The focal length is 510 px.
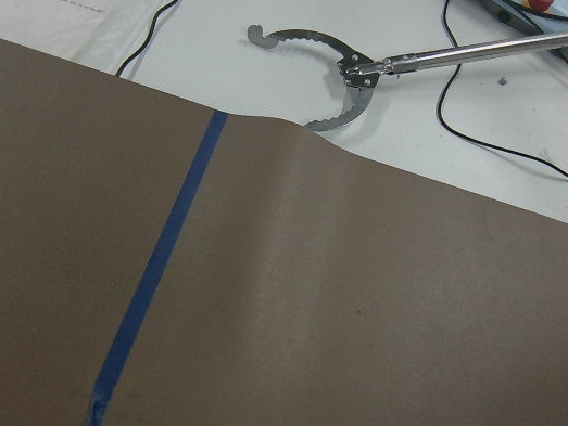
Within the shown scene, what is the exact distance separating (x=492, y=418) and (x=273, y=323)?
5.28 inches

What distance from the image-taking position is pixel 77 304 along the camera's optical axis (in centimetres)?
26.9

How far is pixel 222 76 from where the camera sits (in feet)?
1.694

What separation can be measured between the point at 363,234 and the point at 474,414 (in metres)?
0.122

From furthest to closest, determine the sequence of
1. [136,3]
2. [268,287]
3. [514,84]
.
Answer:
[514,84] > [136,3] > [268,287]

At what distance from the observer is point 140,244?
0.293 meters

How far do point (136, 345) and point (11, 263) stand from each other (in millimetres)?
81

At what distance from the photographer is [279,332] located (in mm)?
282

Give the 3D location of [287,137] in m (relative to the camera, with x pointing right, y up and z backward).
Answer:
(0.002, 0.053, -0.352)

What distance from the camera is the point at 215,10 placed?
0.564 meters

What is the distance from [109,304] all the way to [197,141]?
122mm

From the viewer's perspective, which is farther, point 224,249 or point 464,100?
point 464,100

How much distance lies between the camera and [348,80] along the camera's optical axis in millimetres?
522

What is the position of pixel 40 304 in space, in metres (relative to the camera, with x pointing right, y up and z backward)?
(-0.126, -0.047, -0.266)

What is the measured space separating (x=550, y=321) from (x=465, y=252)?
0.068 m

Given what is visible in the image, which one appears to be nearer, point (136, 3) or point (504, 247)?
point (504, 247)

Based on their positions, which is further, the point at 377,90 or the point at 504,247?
the point at 377,90

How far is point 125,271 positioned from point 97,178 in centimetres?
6.5

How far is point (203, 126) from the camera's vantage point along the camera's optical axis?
0.345 meters

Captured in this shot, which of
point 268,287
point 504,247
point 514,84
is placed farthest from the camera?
point 514,84

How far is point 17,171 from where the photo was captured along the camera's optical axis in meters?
0.302

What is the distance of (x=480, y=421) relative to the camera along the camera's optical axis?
27.7 centimetres

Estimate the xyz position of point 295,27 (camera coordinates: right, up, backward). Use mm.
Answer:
(14, 212, -576)
